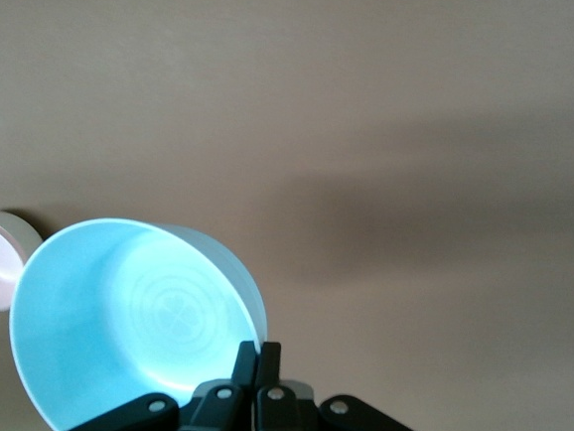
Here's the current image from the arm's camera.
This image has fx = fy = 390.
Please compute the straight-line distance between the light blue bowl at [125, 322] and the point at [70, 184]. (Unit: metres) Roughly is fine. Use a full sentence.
Taking depth into account, the light blue bowl at [125, 322] and the point at [70, 184] are 0.31 m apart.
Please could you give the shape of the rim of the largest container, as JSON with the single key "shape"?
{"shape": "round"}
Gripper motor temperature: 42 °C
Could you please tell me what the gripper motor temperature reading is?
42 °C
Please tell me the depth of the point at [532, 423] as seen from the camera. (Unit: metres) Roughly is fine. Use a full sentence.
The scene depth at the point at [532, 423] is 0.48 m.
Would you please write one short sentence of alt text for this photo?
A black gripper beside a light blue, cup-like container on a plain greyish-brown surface, with a pale object at the left edge.
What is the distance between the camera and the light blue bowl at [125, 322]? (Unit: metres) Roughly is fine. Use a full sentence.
The camera's distance to the light blue bowl at [125, 322] comes out to 0.20 m.
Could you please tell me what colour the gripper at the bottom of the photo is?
Black
